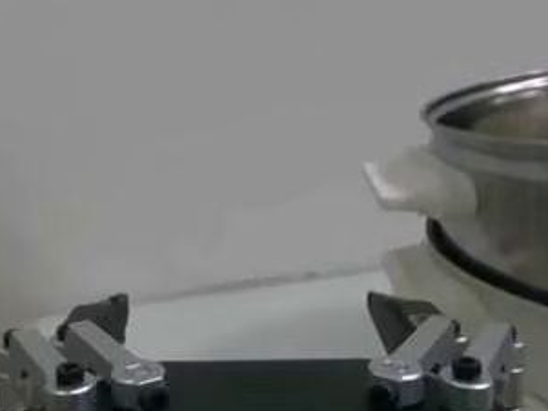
Query: how far past point (144, 388) is point (345, 273), depth-wise
Reply in plain English.
Result: Point (345, 273) is farther from the camera than point (144, 388) by 54.4 centimeters.
Query: is point (543, 255) nearer to camera compared to point (159, 120)
Write 1 for yes and 0 for no.
Result: 1
Query: i need the depth for point (270, 71)
Reply in plain English.
Result: The distance between the lens and point (270, 71) is 63.4 centimeters.
Query: Depth estimate for point (40, 177), please. Reply in plain English.
Result: From the lens, point (40, 177) is about 64.7 centimeters away.
Query: How far is point (292, 157) from where the picture was taken? Reply in plain English.
Result: The distance from the camera to point (292, 157) comes out to 66.2 centimeters.
Query: dist point (292, 157) to point (159, 120)? Reply in plain English.
Result: Measured point to point, point (292, 157) and point (159, 120) are 15.1 centimeters apart.
